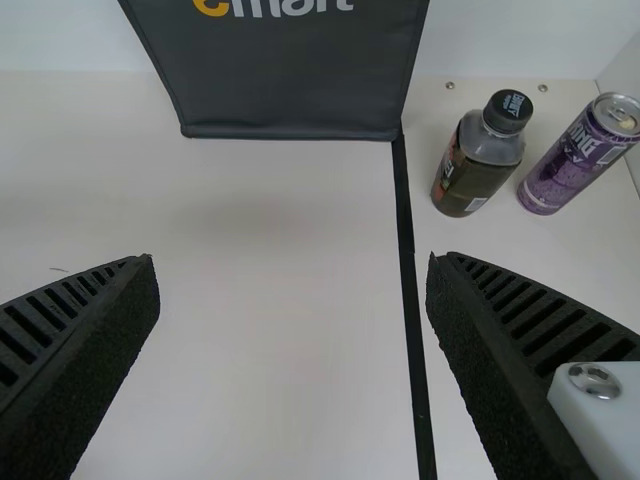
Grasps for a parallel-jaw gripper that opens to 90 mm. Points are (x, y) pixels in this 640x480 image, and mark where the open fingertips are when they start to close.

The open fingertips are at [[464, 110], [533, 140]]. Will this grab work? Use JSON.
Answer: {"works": true}

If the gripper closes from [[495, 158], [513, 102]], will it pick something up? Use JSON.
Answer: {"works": true}

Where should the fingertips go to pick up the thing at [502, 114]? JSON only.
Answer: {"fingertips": [[453, 120], [542, 142]]}

